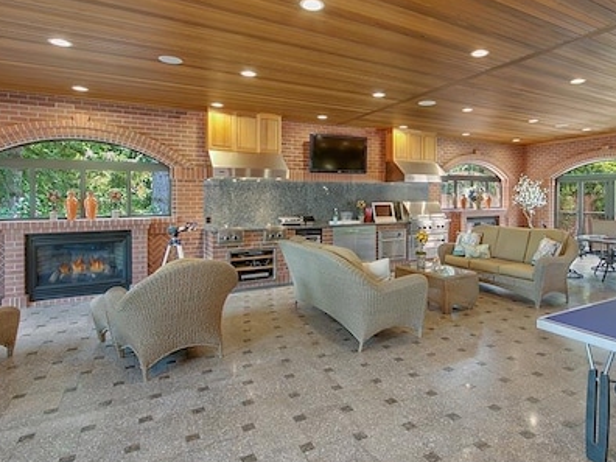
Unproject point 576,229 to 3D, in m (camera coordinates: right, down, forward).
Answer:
(6.58, -0.03, 9.04)

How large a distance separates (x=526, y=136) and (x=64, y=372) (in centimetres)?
883

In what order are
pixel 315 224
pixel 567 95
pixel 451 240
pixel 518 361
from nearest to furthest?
pixel 518 361
pixel 567 95
pixel 315 224
pixel 451 240

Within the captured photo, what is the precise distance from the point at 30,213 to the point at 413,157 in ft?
20.4

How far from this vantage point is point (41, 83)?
17.4 feet

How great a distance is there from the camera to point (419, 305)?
4.06 metres

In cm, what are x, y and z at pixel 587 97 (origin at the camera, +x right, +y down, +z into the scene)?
(382, -183, 488)

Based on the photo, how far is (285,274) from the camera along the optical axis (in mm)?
7260

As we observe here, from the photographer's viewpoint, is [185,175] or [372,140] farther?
[372,140]

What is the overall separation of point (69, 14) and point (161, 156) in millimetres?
3403

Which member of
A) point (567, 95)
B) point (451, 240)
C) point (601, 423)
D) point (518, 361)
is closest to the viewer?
point (601, 423)

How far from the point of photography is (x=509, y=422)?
2584 millimetres

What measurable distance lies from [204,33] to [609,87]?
4.70m

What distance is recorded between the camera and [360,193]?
8.11 metres

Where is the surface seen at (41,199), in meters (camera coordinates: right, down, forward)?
(-3.60, -0.48, 6.33)

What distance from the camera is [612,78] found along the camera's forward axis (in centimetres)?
404

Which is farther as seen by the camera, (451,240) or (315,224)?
(451,240)

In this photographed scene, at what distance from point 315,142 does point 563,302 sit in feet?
15.6

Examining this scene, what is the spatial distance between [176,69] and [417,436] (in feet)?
13.5

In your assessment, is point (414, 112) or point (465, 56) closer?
point (465, 56)

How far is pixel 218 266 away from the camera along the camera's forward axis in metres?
3.68

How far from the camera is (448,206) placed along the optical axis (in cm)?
931

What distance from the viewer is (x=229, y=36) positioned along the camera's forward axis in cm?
348
